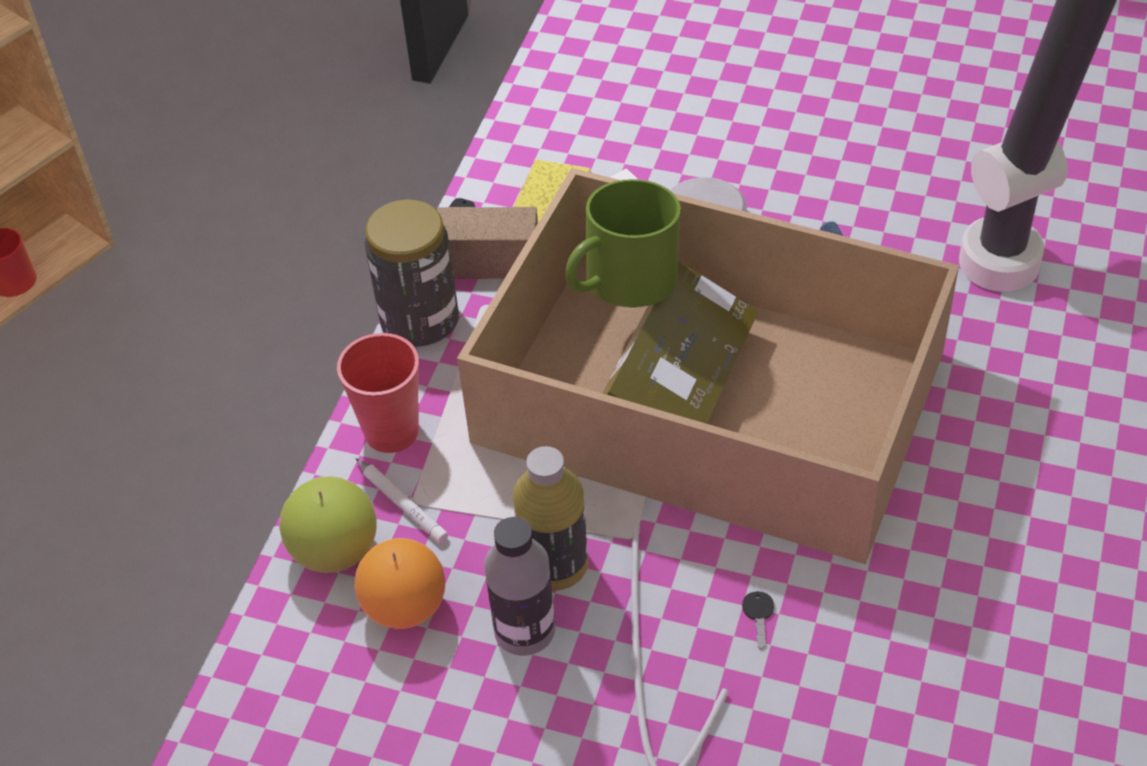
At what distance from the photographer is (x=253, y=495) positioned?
2.67 meters

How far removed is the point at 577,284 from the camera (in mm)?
1538

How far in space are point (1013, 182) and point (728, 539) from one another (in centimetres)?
42.5

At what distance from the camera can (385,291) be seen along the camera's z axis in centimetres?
160.3

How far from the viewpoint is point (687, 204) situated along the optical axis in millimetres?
1603

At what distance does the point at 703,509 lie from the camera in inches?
59.34

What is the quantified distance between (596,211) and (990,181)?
14.61 inches

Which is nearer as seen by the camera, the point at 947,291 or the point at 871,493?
the point at 871,493

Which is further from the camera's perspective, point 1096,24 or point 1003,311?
point 1003,311

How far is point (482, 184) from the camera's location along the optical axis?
71.14 inches

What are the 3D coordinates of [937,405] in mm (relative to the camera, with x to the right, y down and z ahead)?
(340, 21, 1585)

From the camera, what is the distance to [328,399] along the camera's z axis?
279.4cm

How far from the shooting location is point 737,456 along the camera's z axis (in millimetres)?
1432

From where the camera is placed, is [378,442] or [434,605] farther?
[378,442]

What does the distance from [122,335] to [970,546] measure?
5.996 ft

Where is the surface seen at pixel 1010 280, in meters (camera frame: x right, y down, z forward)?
(0.426, -0.100, 1.656)

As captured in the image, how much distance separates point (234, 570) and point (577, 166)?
1.09 metres

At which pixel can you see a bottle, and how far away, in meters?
(519,589), 1.355 meters
